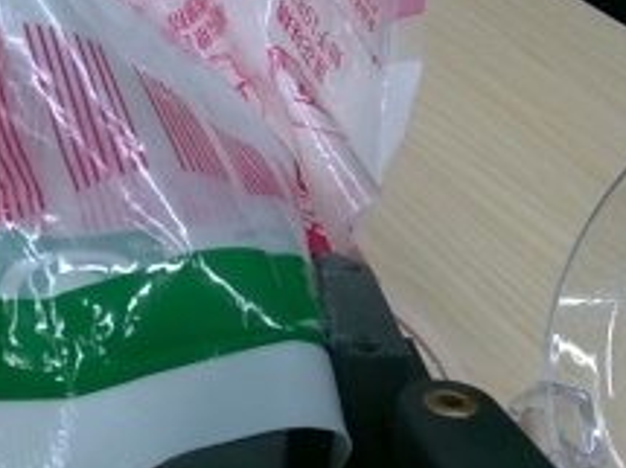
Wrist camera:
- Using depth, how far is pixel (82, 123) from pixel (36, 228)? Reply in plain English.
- Pixel (36, 228) lies at a distance from pixel (82, 123) of about 0.016m.
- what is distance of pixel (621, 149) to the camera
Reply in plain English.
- Along the camera's viewing axis, pixel (621, 149) is 0.395m out.
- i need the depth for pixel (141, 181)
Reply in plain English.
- Looking through the camera, pixel (141, 181) is about 0.087m away.
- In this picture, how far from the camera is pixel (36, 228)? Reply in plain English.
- From the lens, pixel (36, 228) is about 0.083m away.
